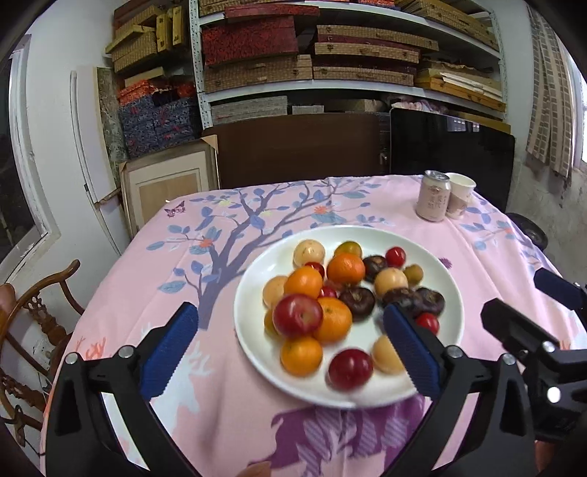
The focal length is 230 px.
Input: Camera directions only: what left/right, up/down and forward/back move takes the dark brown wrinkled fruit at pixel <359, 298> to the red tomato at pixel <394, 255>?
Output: 2.5 inches to the right, then 1.7 inches up, then 1.8 inches forward
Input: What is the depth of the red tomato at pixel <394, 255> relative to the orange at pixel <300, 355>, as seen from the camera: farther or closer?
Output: farther
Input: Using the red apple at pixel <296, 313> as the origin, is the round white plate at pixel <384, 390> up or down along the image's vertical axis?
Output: down
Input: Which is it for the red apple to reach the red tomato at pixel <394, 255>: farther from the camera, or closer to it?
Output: farther
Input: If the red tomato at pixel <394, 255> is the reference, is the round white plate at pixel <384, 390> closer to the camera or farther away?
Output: closer
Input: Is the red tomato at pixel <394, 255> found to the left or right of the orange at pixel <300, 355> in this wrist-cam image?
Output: right
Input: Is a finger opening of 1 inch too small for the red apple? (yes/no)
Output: yes
